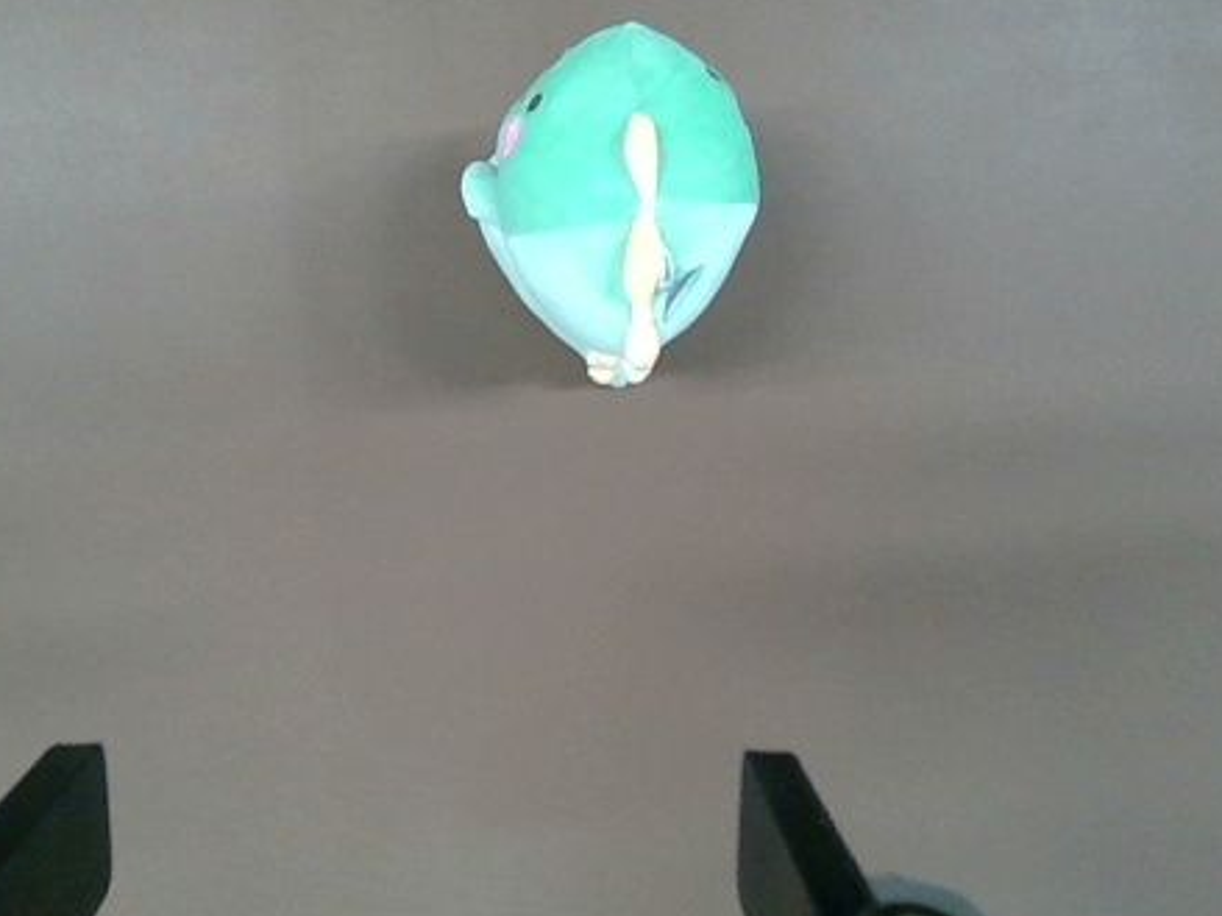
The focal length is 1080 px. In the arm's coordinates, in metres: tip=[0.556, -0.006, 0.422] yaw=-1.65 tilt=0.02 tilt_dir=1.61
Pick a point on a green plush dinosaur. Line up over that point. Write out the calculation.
Green plush dinosaur: pixel (613, 199)
Where the gripper would land: (495, 403)
Error right in the image ≈ 0.048 m
Error up in the image ≈ 0.099 m
Image right, in the arm's axes = (cos(yaw), sin(yaw)) = (cos(-1.65), sin(-1.65)) = (-0.079, -0.997)
Image up, in the arm's axes = (-sin(yaw), cos(yaw)) = (0.997, -0.079)
Move = error right × image right + error up × image up = 0.048 × (-0.079, -0.997) + 0.099 × (0.997, -0.079) = (0.095, -0.056) m
New position = tip + move = (0.556, -0.006) + (0.095, -0.056) = (0.651, -0.062) m
Distance to move = √(0.095² + (-0.056)²) = 0.110 m
Already lined up (within 0.02 m)? 0.110 ≥ 0.02, so no
